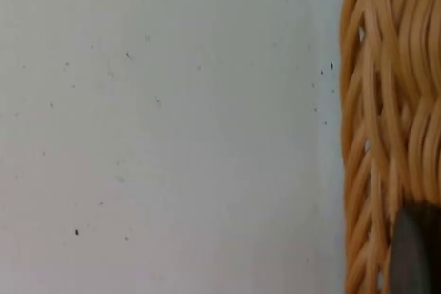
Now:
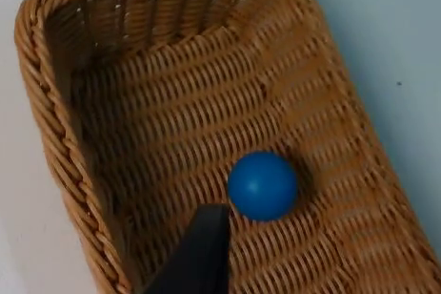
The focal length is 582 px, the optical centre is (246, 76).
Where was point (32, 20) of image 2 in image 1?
out of view
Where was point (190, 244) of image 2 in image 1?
on the gripper
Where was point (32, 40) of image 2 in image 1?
out of view
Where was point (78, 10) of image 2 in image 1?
out of view
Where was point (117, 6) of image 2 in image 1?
out of view
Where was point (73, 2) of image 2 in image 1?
out of view
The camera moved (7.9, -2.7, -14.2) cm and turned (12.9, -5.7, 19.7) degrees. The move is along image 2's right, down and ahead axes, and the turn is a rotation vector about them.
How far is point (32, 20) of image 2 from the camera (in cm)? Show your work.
Match in image 1: out of view, so can't triangulate
Depth by eye ≈ 31.5 cm
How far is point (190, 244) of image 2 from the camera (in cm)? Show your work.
Match in image 1: it moves with the camera, so can't triangulate
Depth by eye ≈ 9.5 cm
